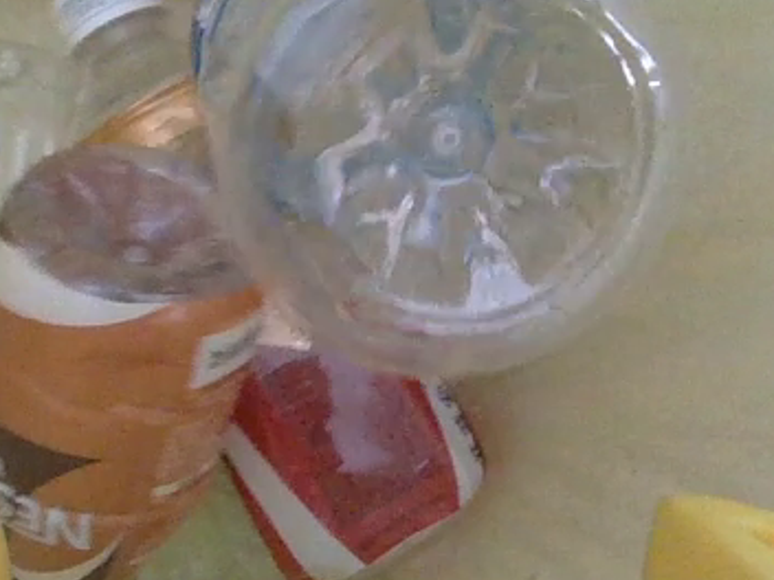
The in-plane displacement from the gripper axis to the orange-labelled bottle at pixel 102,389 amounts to 1.7 in left and 1.3 in down.
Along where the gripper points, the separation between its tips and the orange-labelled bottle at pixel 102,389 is 2.8 in.
